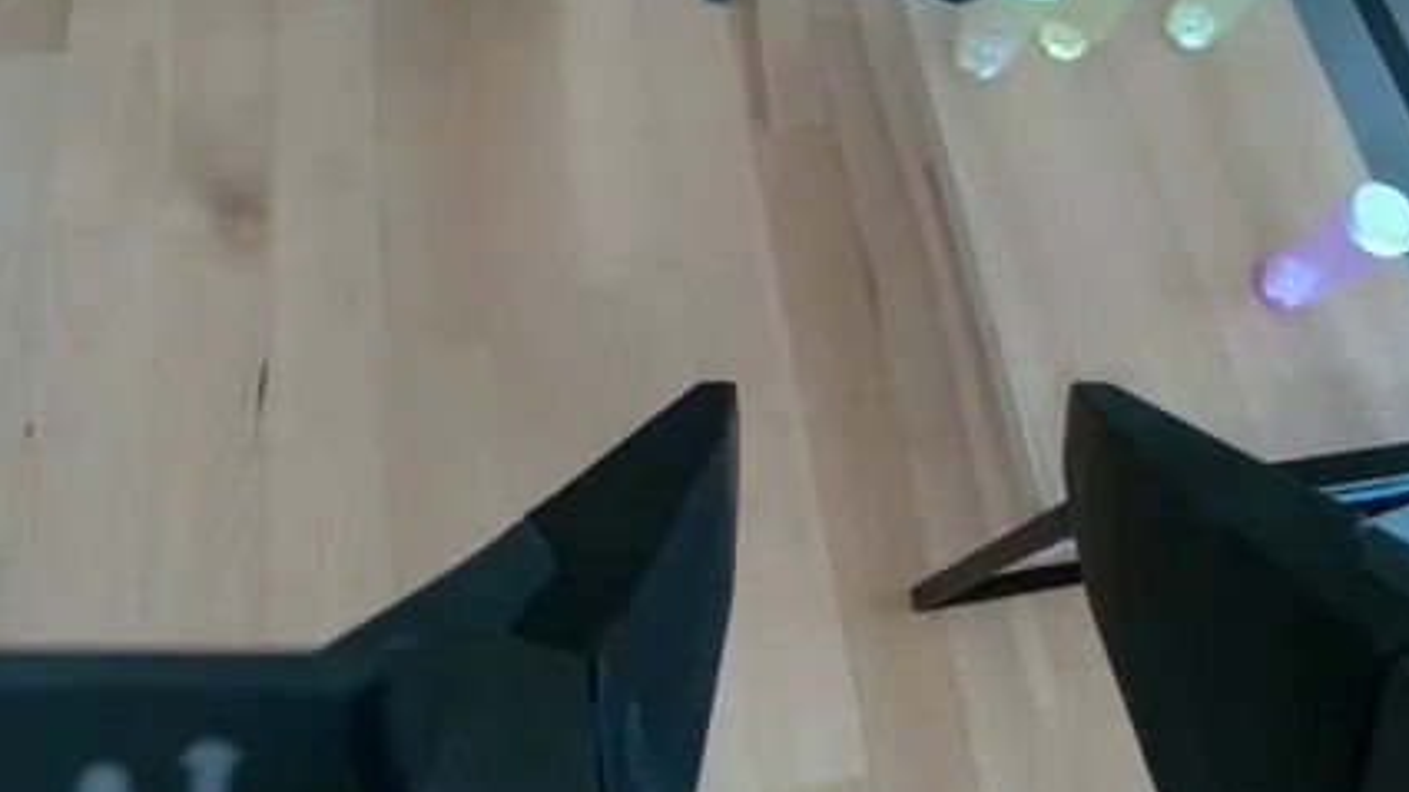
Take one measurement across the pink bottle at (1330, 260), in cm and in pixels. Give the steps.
Real span ≈ 6.5 cm
Endpoints: (1271, 306), (1408, 201)
Span in the image = √((1408 − 1271)² + (306 − 201)²) = 173 px
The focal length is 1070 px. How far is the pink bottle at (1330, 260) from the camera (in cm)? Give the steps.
Depth = focal length × real span ÷ span in the image = 1070 × 6.5 ÷ 173 = 40.2 cm
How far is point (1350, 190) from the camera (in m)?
0.458
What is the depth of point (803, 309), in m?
0.540
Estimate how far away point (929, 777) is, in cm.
45.6
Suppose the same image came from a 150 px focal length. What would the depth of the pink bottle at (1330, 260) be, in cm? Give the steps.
Depth = focal length × real span ÷ span in the image = 150 × 6.5 ÷ 173 = 5.6 cm
